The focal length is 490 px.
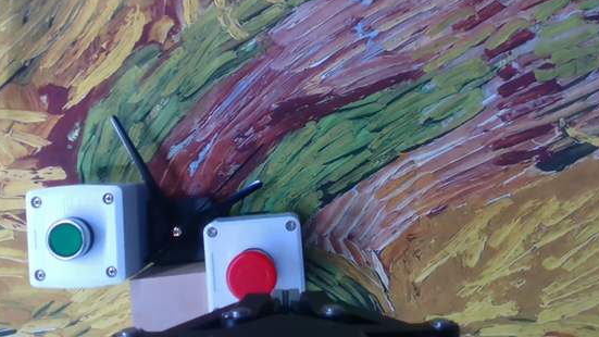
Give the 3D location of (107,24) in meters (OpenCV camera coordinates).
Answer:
(-0.167, -0.125, 0.424)

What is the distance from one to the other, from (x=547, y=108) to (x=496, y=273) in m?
0.148

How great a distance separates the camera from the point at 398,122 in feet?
1.393

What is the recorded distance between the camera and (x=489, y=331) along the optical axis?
427 millimetres

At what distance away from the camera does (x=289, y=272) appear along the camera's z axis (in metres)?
0.356

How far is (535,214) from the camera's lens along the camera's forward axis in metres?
0.426

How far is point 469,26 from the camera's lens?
42.4cm

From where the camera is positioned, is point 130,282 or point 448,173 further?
point 448,173

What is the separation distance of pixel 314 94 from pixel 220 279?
17.6cm

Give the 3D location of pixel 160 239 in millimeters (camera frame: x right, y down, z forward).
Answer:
(-115, 59, 406)

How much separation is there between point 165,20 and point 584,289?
42.9cm

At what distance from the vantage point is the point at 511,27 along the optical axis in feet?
1.390

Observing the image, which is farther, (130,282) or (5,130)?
(5,130)

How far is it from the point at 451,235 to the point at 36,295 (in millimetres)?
362

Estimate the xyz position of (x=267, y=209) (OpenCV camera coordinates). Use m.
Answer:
(-0.027, 0.035, 0.425)

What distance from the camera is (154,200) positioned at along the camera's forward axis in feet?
1.343

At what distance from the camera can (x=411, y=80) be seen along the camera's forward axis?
425 millimetres

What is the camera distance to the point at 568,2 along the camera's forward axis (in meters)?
0.423

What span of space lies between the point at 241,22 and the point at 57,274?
0.248m

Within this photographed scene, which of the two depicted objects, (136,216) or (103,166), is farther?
(103,166)

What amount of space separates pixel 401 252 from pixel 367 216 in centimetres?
4.2
